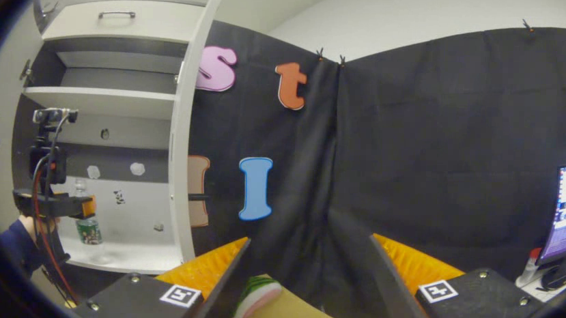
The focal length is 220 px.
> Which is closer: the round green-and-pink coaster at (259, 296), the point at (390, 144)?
the round green-and-pink coaster at (259, 296)
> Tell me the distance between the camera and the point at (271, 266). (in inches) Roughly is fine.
39in
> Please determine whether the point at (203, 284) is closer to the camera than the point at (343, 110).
yes
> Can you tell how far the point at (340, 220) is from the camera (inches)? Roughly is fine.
42in
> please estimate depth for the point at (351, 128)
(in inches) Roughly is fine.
43in
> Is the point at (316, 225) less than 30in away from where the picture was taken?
no
